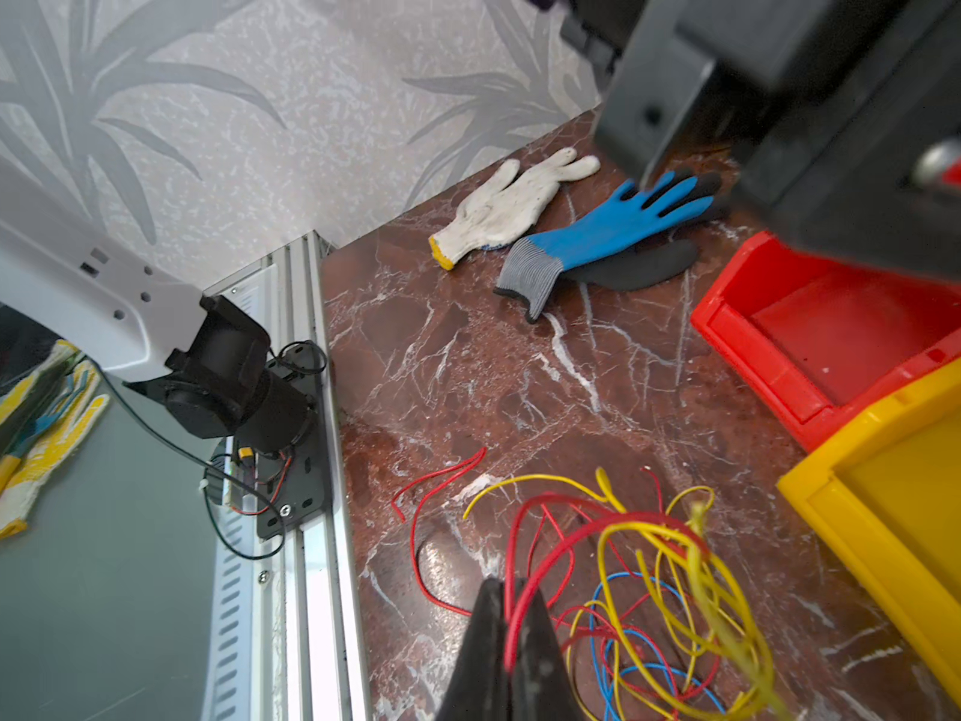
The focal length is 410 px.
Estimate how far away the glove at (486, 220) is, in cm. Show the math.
Real span ≈ 22.0 cm
Endpoints: (438, 262), (571, 148)
Span in the image = sqrt((571 - 438)^2 + (262 - 148)^2) = 175 px
Depth = focal length * real span / span in the image = 410 * 22.0 / 175 = 51.5 cm
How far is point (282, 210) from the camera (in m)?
0.580
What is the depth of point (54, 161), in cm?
45.7
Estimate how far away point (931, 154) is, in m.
0.063
